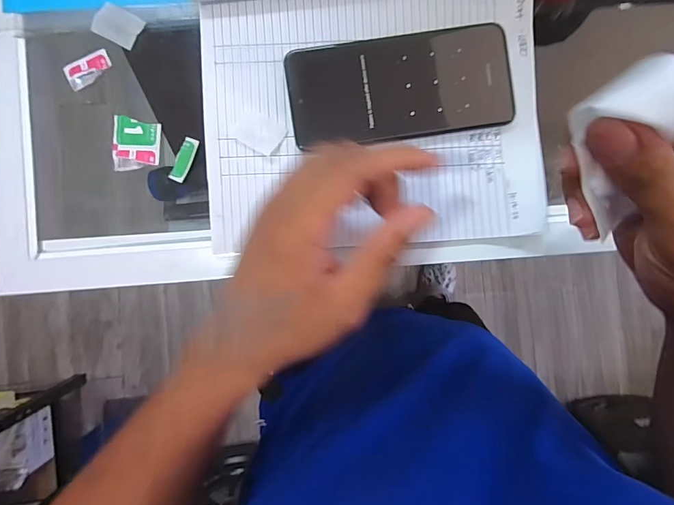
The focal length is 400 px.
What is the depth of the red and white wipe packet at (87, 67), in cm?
31.0
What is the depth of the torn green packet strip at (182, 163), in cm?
30.7
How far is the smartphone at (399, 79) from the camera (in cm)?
29.9
